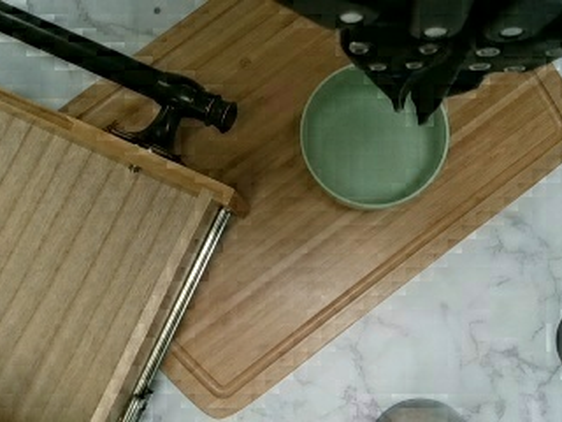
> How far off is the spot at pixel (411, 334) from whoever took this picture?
0.458 metres.
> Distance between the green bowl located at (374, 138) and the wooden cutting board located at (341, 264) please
0.111 metres.
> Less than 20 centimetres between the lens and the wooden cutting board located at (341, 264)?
No.
